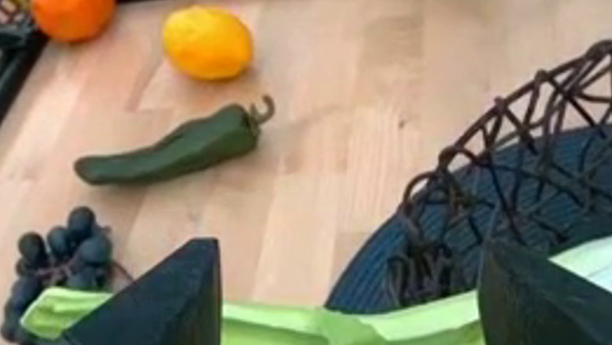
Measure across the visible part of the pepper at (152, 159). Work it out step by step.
True size ≈ 13.4 cm
Endpoints: (89, 182), (270, 118)
Size in the image = √((270 − 89)² + (182 − 118)²) = 192 px
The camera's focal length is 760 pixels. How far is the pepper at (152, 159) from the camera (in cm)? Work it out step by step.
Depth = focal length × true size / size in the image = 760 × 13.4 / 192 = 53.0 cm
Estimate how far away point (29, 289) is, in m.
0.442
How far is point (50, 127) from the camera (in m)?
0.613
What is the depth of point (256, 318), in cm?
24.3
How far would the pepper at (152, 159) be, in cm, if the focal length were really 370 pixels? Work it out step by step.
Depth = focal length × true size / size in the image = 370 × 13.4 / 192 = 25.8 cm
